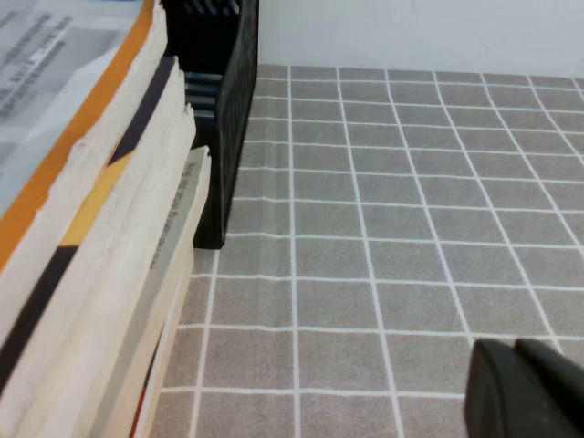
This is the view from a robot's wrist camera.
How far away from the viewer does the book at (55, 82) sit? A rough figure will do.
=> Approximately 8 inches
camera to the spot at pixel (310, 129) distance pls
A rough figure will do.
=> Approximately 19 inches
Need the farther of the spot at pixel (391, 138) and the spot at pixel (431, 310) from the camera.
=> The spot at pixel (391, 138)
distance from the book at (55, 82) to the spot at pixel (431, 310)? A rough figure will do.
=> Approximately 9 inches
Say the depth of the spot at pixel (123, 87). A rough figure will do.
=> Approximately 8 inches
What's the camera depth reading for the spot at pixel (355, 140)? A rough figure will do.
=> Approximately 18 inches
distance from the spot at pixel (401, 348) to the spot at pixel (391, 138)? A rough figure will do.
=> Approximately 9 inches
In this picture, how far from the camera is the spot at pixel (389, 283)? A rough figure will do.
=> Approximately 13 inches
